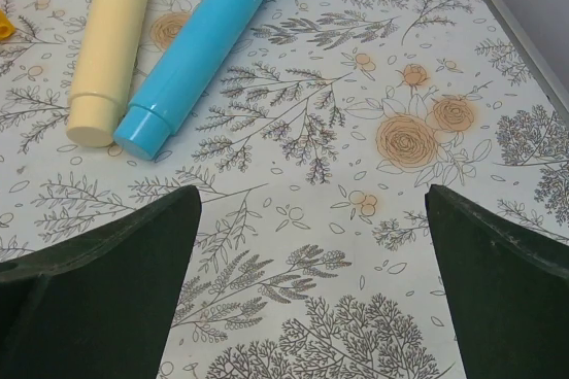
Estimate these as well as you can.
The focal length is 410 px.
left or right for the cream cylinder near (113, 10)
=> left
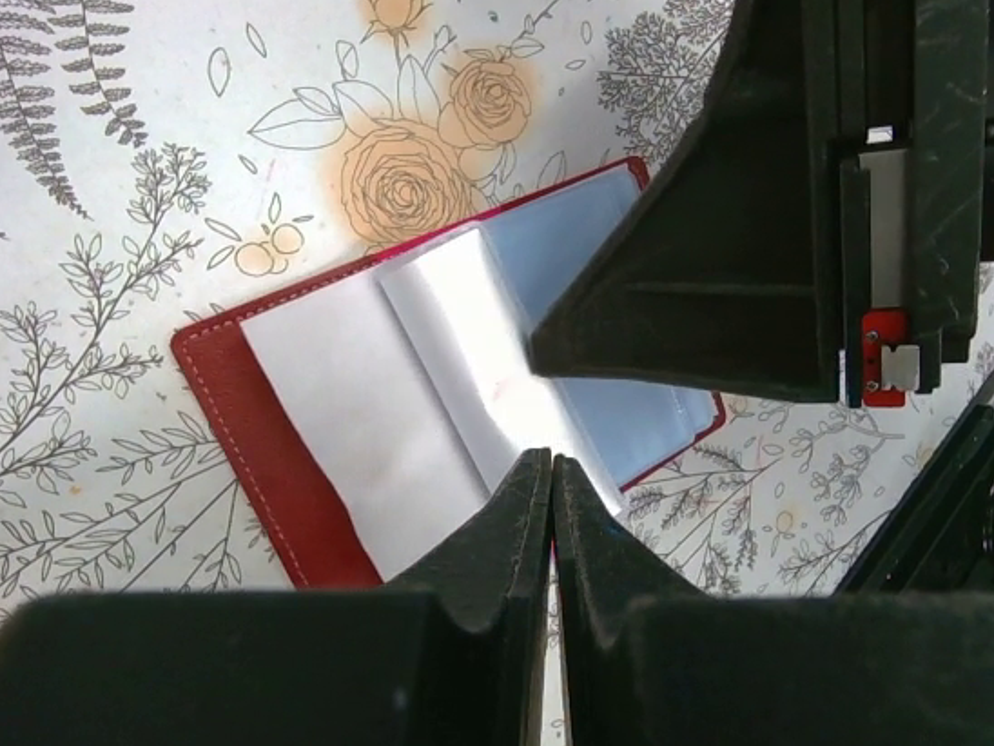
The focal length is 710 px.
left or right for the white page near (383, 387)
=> left
